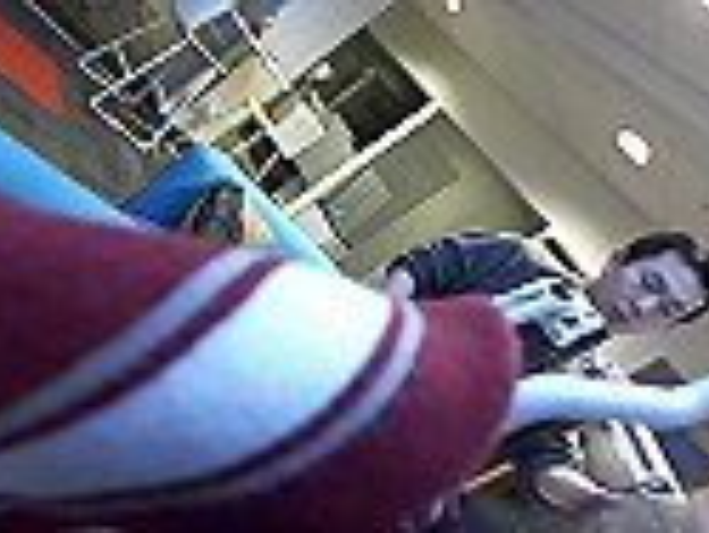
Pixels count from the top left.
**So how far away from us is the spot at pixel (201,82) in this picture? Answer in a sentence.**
It's roughly 10.6 ft from the lens.

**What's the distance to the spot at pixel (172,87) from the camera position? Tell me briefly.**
Estimated at 10.7 ft.

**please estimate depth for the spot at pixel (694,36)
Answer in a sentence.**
The camera is 7.1 ft from the spot at pixel (694,36).

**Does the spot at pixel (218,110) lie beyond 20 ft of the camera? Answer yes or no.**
no

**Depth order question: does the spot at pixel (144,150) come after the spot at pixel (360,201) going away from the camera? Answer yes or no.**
no

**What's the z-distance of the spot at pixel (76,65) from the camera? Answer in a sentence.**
It's about 9.6 ft away.

